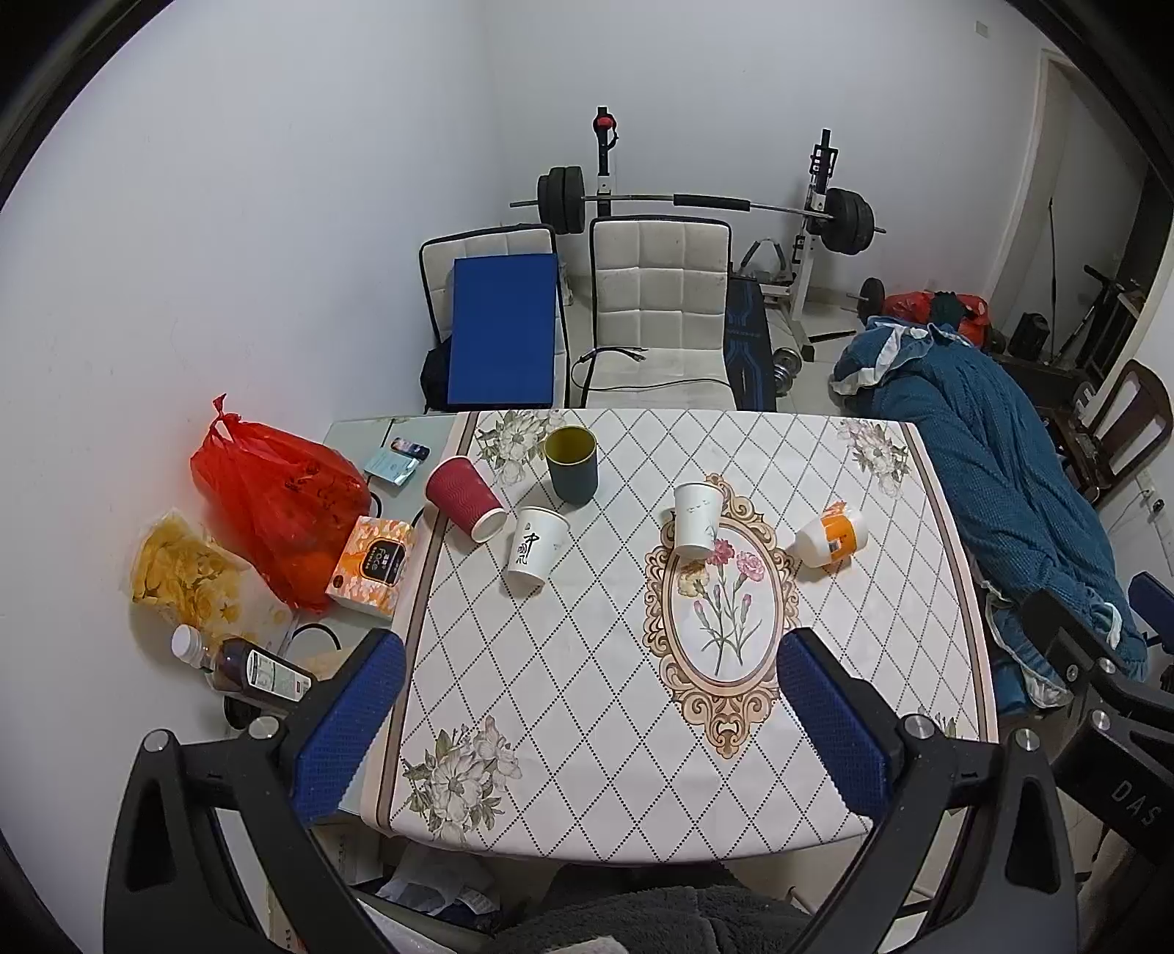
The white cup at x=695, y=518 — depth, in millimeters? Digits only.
574
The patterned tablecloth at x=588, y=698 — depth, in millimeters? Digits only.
504
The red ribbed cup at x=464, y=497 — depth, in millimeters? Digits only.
610
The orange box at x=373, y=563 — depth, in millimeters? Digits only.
567
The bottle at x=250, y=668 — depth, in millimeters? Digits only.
379
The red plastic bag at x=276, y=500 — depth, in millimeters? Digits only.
512
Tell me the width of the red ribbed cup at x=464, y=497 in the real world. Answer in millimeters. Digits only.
75
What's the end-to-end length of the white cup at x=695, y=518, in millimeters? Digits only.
105
